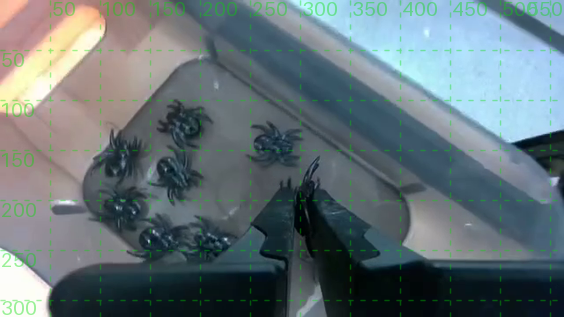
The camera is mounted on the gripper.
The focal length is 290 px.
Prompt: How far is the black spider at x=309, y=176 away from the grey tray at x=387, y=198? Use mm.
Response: Around 47 mm

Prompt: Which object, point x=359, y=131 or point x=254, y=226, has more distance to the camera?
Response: Point x=359, y=131

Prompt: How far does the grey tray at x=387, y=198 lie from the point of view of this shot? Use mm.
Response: Around 167 mm

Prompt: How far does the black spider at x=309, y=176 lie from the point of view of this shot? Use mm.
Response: Around 170 mm

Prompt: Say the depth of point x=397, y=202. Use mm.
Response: Around 166 mm

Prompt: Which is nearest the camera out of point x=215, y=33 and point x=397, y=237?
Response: Point x=397, y=237

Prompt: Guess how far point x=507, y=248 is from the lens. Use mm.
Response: Around 158 mm

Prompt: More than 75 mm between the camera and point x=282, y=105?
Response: Yep

